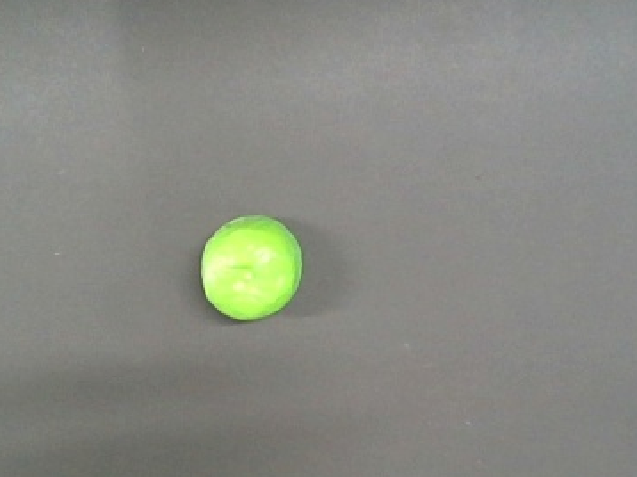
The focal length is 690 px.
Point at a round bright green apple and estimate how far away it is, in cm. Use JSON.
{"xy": [251, 260], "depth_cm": 48.7}
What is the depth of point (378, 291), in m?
0.561
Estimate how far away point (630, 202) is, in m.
0.547
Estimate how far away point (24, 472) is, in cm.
59.3
